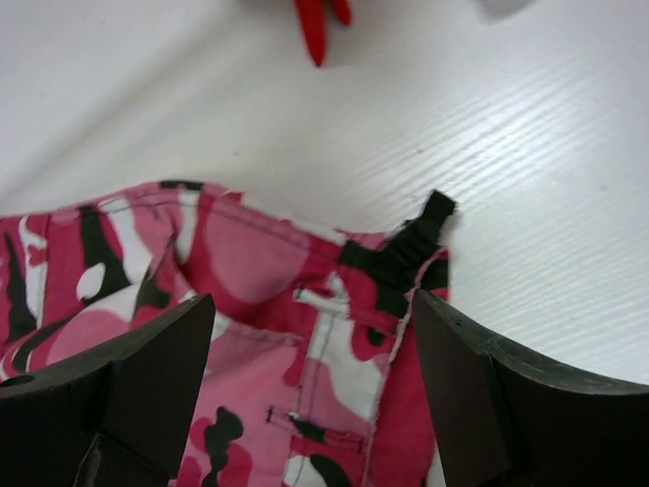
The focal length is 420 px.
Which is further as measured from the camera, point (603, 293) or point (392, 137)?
point (392, 137)

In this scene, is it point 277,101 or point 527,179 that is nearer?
point 527,179

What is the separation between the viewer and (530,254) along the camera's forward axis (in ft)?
0.698

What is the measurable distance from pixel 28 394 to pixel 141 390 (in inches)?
1.29

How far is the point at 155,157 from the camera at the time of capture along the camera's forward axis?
313 millimetres

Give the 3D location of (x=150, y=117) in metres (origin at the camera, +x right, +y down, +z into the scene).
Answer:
(-0.133, -0.097, 0.319)

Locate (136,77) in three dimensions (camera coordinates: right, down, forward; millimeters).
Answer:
(-150, -132, 330)

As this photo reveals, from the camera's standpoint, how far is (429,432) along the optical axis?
211 millimetres

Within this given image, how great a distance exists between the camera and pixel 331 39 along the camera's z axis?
270 mm

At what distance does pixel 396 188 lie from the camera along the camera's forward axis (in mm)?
243

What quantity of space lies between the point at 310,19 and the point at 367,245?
133mm

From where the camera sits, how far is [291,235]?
21.3 centimetres

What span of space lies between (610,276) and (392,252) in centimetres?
10.6

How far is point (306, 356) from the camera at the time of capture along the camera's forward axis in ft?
0.730

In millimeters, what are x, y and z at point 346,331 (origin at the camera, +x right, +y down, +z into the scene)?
(11, 46, 214)

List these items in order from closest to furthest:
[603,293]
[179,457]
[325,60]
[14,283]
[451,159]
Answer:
[179,457], [603,293], [451,159], [325,60], [14,283]

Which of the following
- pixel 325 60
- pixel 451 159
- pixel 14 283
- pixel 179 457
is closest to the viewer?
pixel 179 457

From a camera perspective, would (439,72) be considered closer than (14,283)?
Yes

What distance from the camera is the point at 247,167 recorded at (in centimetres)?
28.1

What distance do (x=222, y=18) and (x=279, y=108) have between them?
0.302 ft

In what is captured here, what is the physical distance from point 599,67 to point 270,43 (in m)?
0.199

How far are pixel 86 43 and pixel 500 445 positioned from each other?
423mm

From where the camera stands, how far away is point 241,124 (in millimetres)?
288
